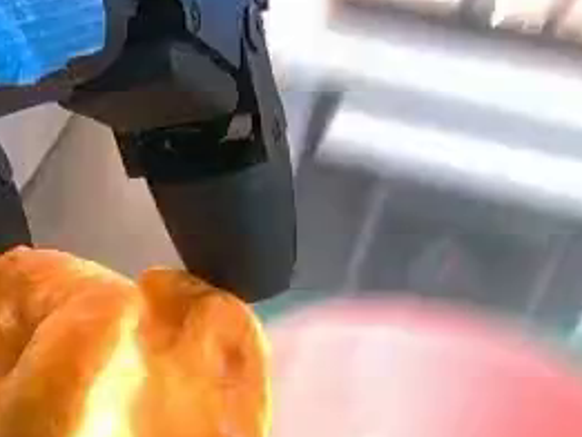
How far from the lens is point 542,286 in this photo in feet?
4.483

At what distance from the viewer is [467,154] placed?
1.168m

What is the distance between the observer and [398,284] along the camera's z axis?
1410 millimetres

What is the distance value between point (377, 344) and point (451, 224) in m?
1.010

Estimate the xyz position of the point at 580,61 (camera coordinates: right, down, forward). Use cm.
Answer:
(34.8, -18.9, 118.3)

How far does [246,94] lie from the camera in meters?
0.126

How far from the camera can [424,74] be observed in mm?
1101

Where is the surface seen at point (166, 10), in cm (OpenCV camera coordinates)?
(-1.6, -2.6, 11.0)

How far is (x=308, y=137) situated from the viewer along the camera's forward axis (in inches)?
46.26

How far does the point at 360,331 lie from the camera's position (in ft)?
1.209

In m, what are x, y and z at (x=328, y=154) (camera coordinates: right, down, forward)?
(0.049, -0.088, 1.295)

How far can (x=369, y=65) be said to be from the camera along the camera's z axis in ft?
3.601

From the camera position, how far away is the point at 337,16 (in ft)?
3.764
